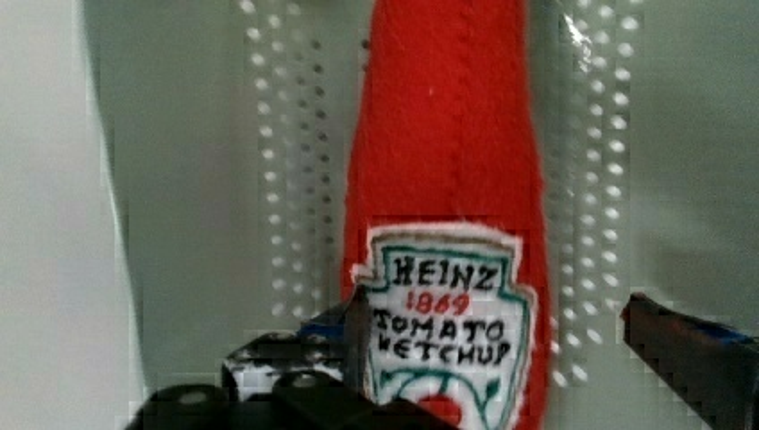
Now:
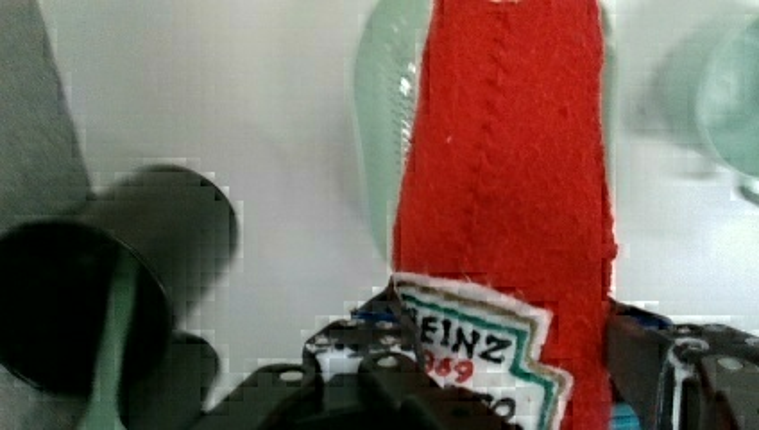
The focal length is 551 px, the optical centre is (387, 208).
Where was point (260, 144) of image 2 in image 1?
out of view
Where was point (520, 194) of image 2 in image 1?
moved
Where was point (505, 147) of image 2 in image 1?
moved
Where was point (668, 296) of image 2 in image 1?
out of view
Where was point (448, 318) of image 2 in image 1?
moved
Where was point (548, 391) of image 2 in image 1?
moved
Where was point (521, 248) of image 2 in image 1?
moved
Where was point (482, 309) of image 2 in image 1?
moved
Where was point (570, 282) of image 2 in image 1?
moved
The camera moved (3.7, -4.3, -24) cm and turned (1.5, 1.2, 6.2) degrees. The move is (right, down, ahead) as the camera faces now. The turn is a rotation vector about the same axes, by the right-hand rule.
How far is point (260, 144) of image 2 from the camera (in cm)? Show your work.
In image 1: out of view, so can't triangulate
Estimated depth ≈ 40.0 cm
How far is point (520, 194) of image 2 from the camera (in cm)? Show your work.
In image 1: it moved, so can't triangulate
Estimated depth ≈ 14.1 cm
